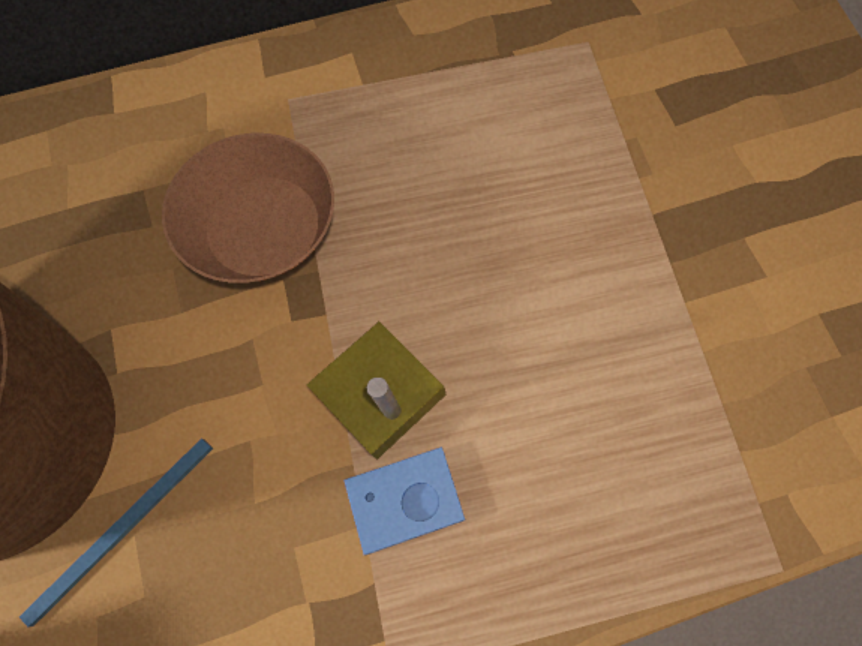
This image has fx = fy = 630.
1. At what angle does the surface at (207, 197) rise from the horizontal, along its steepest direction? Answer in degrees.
58°
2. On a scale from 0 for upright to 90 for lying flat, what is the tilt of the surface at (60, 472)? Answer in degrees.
7°
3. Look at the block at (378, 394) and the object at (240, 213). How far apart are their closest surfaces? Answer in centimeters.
7 centimetres
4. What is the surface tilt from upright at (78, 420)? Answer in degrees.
7°
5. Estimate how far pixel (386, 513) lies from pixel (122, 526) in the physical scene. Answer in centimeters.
17 centimetres
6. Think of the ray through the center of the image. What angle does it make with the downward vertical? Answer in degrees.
21°
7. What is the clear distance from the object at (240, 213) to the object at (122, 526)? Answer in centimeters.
11 centimetres
